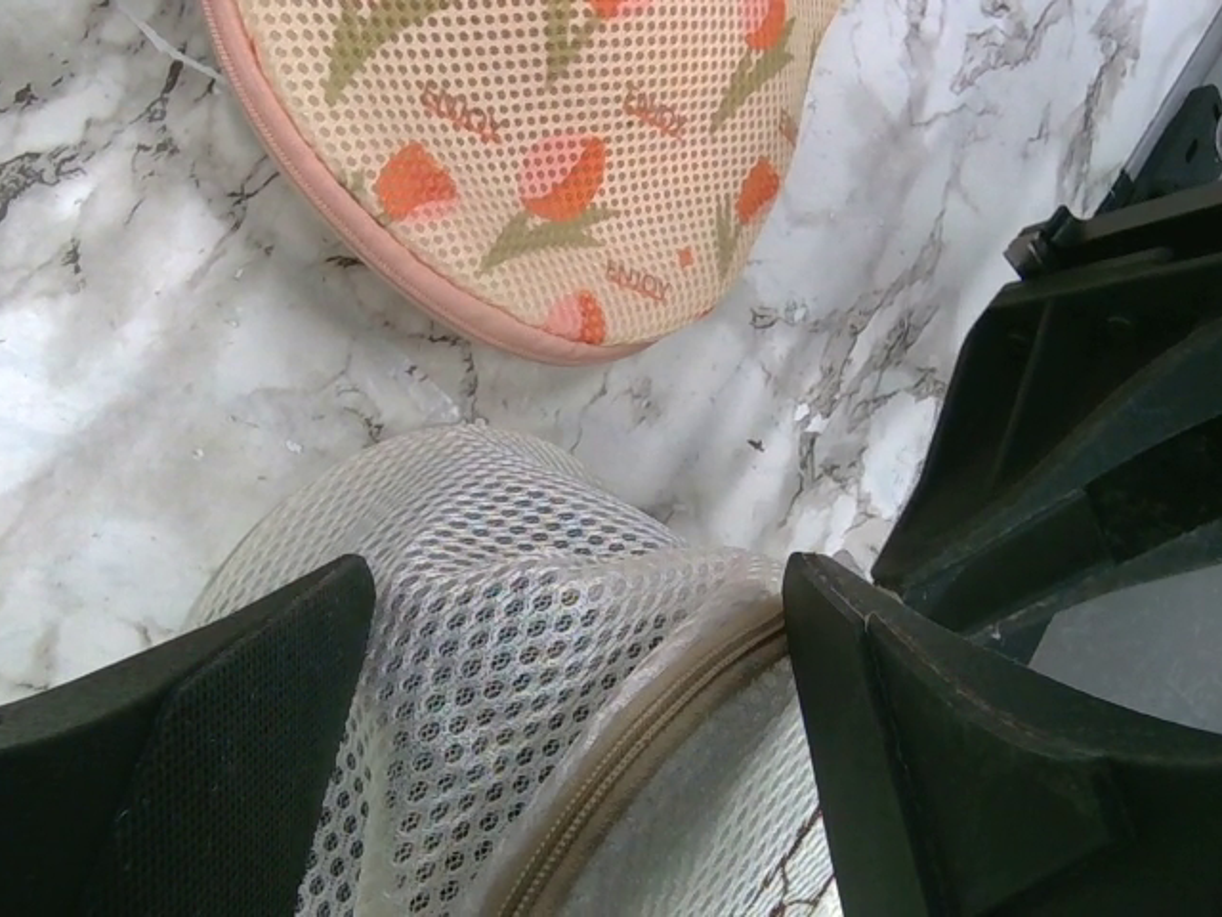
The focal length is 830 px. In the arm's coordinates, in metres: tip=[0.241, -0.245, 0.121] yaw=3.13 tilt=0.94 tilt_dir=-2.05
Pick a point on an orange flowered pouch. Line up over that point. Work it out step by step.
Orange flowered pouch: at (533, 144)
Going straight down, the gripper lands at: (576, 571)
Error right in the image: about 0.027 m, ignoring height (the point only appears left of the landing spot because of the viewpoint)
Error up in the image: about 0.098 m
Image right, in the arm's axes = (cos(yaw), sin(yaw)) = (cos(3.13), sin(3.13)) = (-1.000, 0.012)
Image up, in the arm's axes = (-sin(yaw), cos(yaw)) = (-0.012, -1.000)
Move = error right * image right + error up * image up = 0.027 * (-1.000, 0.012) + 0.098 * (-0.012, -1.000) = (-0.028, -0.098) m
Goal = tip + move = (0.241, -0.245) + (-0.028, -0.098) = (0.213, -0.343) m
Distance to move = sqrt((-0.028)^2 + (-0.098)^2) = 0.102 m
Lined up before the move (within 0.02 m)? 0.102 >= 0.02, so no
